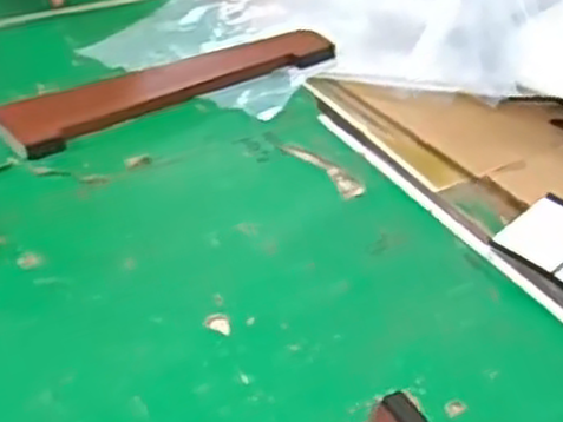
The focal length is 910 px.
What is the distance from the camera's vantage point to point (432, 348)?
2.258 ft

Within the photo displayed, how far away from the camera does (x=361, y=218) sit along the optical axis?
81.5 cm

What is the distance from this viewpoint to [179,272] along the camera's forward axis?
765mm

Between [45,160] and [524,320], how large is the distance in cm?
45.2

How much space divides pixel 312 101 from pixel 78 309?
0.355 metres

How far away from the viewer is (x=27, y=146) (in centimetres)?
89.8

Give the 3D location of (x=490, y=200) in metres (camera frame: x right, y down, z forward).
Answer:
(0.193, -0.010, 0.819)

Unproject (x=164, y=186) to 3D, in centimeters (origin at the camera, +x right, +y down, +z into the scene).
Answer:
(-9.7, -2.1, 84.8)

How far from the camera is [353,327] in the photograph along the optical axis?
2.334ft

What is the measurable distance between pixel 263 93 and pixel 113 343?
369 mm

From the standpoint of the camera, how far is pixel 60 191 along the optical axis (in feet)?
2.760

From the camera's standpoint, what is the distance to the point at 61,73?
3.336 ft

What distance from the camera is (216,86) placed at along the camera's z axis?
38.91 inches

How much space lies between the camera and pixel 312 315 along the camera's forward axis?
0.720m

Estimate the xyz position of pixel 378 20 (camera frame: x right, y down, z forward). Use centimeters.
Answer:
(11.6, -22.4, 106.7)
